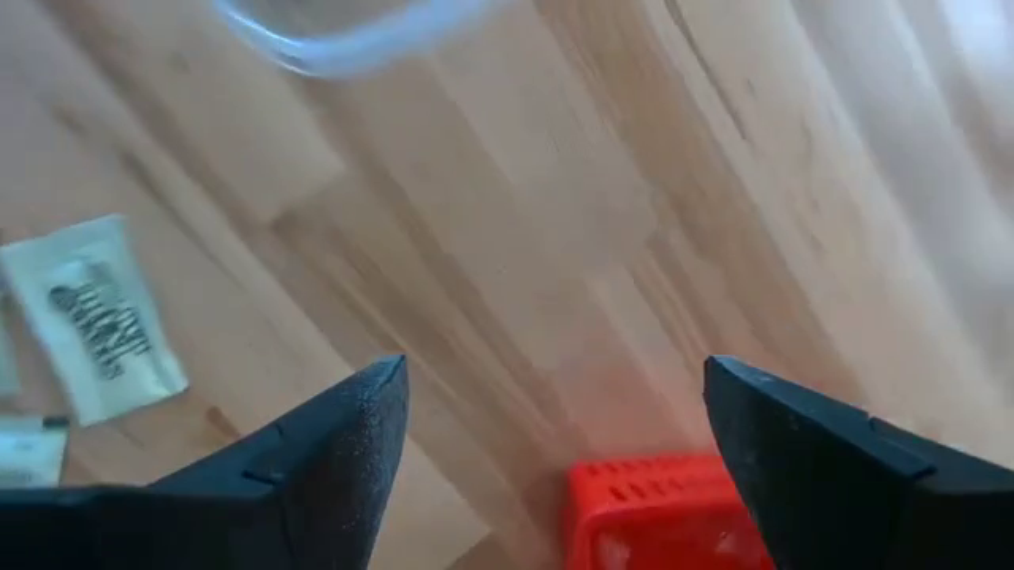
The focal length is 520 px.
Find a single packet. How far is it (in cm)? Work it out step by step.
Position in the image: (95, 323)
Edge pixels: (57, 231), (131, 411)
Size in the image = √((131 - 57)² + (411 - 231)²) = 195 px
Real size ≈ 6.4 cm
Depth = focal length × real size / size in the image = 520 × 6.4 / 195 = 17.1 cm
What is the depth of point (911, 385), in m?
0.24
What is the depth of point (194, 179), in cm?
17.1
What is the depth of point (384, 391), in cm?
9.0
